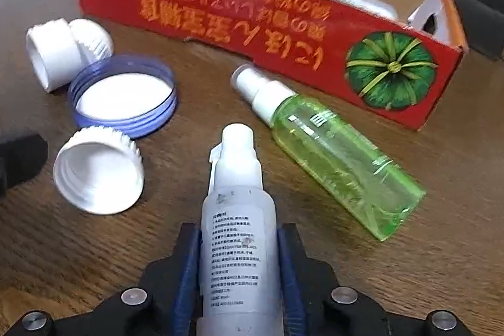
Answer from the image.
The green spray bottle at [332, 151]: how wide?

Roughly 33 millimetres.

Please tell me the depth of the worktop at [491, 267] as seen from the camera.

About 142 millimetres from the camera.

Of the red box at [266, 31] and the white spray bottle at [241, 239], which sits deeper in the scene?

The red box, it's more distant.

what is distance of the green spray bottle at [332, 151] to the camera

Its depth is about 157 millimetres.

